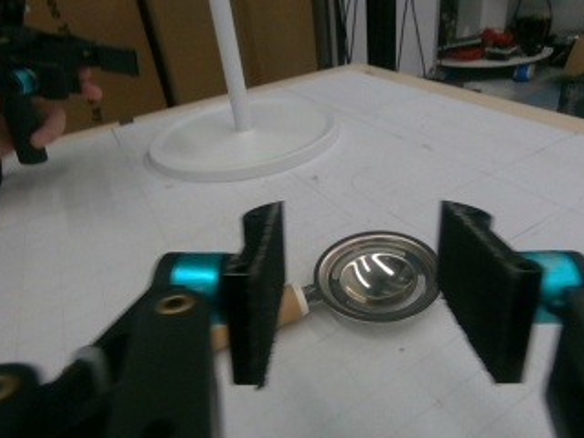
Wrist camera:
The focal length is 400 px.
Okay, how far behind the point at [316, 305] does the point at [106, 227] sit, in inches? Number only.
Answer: 4.2
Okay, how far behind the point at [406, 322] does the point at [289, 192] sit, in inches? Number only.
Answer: 5.3
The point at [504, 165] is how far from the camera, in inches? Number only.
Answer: 13.0
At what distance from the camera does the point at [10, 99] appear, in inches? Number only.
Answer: 14.4
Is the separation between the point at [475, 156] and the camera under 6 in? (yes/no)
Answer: no
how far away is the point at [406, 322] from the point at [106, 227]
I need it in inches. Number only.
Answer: 9.8
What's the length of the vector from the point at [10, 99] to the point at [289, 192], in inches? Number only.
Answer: 10.3
